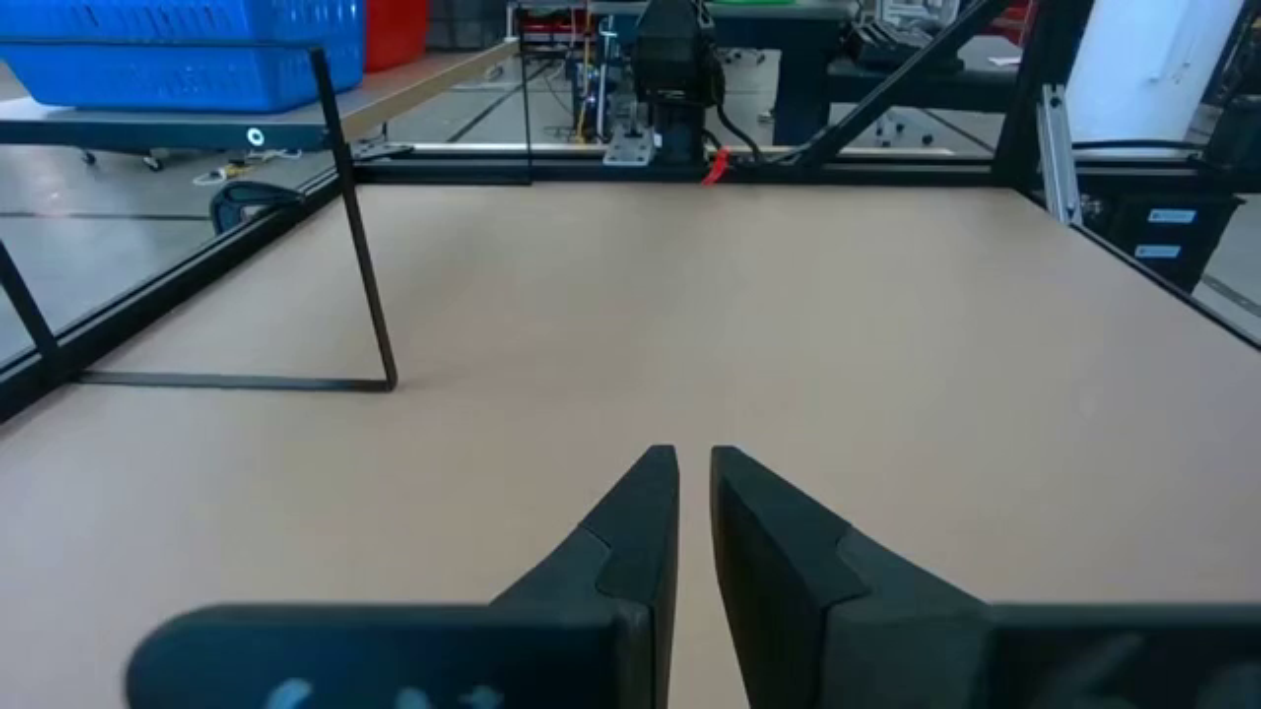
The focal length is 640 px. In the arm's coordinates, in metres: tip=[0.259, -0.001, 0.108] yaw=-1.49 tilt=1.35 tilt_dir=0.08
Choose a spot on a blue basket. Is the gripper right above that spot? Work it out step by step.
Blue basket: at (103, 65)
Spot straight below the gripper: below the picture
Error right in the picture ≈ -0.296 m
Error up in the picture ≈ 0.291 m
Picture right, in the arm's axes = (cos(yaw), sin(yaw)) = (cos(-1.49), sin(-1.49)) = (0.081, -0.997)
Picture up, in the arm's axes = (-sin(yaw), cos(yaw)) = (0.997, 0.081)
Move = error right × picture right + error up × picture up = -0.296 × (0.081, -0.997) + 0.291 × (0.997, 0.081) = (0.266, 0.319) m
Goal = tip + move = (0.259, -0.001) + (0.266, 0.319) = (0.525, 0.318) m
Length of the move = √(0.266² + 0.319²) = 0.415 m
Lined up (within 0.02 m)? 0.415 ≥ 0.02, so no
